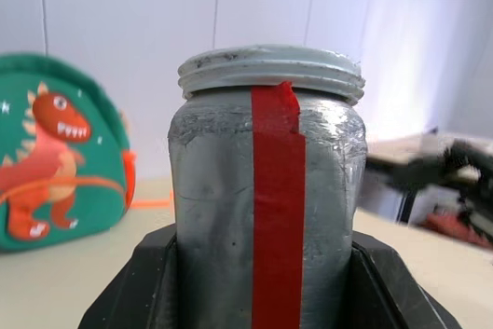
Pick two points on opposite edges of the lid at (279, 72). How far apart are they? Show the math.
True size ≈ 3.8 cm
Endpoints: (179, 69), (361, 76)
Apparent size = √((361 − 179)² + (76 − 69)²) = 182 px
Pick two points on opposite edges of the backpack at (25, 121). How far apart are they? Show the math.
True size ≈ 26.3 cm
Endpoints: (8, 55), (58, 241)
Apparent size = √((58 − 8)² + (241 − 55)²) = 193 px
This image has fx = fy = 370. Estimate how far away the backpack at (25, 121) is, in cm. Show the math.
Depth = focal length × true size ÷ apparent size = 370 × 26.3 ÷ 193 = 50.4 cm
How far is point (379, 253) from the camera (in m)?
0.075
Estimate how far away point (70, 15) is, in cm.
61.5
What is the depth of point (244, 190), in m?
0.069
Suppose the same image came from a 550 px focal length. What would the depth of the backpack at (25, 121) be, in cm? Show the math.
Depth = focal length × true size ÷ apparent size = 550 × 26.3 ÷ 193 = 74.9 cm
